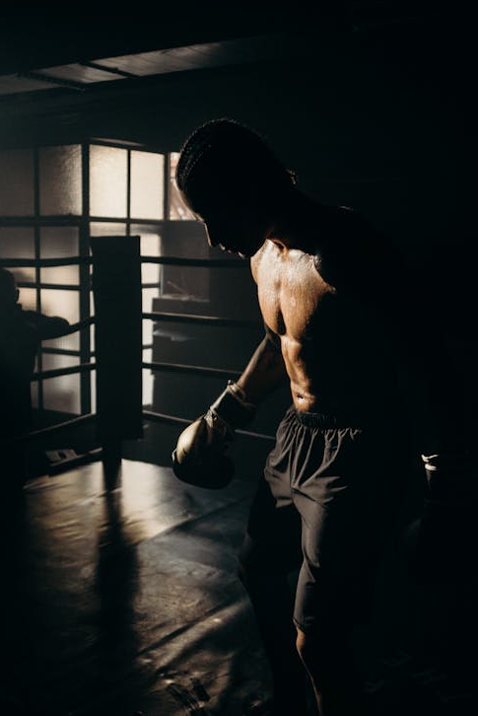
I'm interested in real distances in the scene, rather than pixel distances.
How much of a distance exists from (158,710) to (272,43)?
4.57 meters

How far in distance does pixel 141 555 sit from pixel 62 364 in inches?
188

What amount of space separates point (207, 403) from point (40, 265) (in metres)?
2.93

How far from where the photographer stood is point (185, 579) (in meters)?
3.07

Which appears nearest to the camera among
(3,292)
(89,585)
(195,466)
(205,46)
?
(195,466)

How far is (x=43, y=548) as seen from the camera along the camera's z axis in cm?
335

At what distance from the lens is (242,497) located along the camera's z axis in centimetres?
417

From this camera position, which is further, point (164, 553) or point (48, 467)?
point (48, 467)

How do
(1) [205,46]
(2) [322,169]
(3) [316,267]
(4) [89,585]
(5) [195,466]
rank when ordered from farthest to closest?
(2) [322,169] > (1) [205,46] > (4) [89,585] > (5) [195,466] > (3) [316,267]

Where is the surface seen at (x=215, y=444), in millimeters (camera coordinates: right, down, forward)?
(-68, 247, 2180)

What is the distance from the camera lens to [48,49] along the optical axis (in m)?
3.23

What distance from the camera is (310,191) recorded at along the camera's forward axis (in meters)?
6.50

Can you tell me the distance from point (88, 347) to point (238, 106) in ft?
9.02

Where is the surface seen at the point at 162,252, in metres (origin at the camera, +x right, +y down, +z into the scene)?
(-0.88, -1.20, 8.69)

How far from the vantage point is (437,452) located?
5.28ft

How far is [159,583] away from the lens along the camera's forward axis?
303 cm

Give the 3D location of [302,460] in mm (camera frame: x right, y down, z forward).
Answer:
(147, 239, 1793)

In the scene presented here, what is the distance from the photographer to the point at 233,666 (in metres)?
2.40

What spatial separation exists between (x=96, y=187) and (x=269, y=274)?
597 centimetres

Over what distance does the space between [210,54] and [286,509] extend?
458 centimetres

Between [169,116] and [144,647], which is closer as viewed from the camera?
[144,647]

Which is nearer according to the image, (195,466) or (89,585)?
(195,466)

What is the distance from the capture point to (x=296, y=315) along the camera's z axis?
1720 mm
